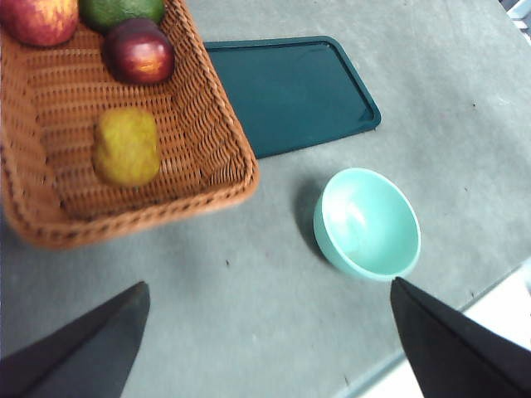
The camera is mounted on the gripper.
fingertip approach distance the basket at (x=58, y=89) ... 266 mm
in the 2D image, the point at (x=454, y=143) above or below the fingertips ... above
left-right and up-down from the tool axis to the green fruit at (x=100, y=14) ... left by 169 mm, up by 111 mm
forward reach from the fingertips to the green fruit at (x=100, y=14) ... 306 mm
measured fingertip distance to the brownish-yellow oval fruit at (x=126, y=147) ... 234 mm
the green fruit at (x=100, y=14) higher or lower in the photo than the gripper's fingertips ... higher
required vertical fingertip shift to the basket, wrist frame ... up by 44 mm
